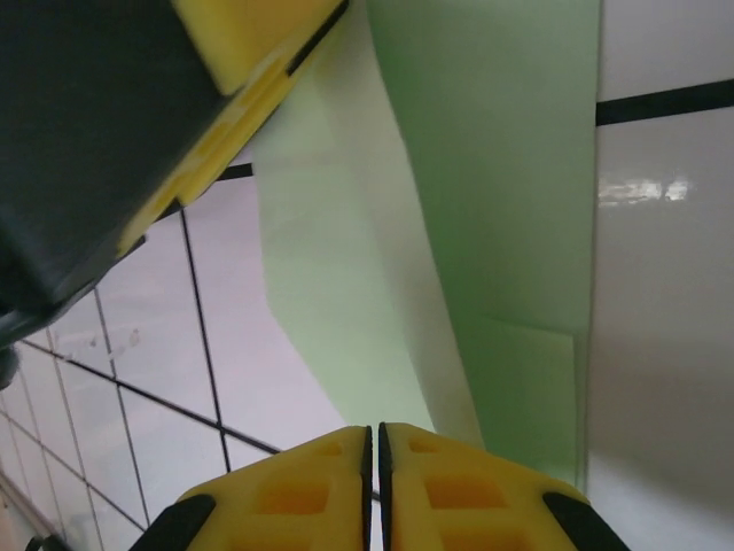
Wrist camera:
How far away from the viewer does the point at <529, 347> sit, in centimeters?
9.6cm.
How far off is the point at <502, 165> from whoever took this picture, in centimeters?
9.1cm.
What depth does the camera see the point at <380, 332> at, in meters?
0.121m.
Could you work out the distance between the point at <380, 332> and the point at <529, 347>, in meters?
0.040m.
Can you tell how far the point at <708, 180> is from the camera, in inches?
2.8in.
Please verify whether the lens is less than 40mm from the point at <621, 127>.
No.
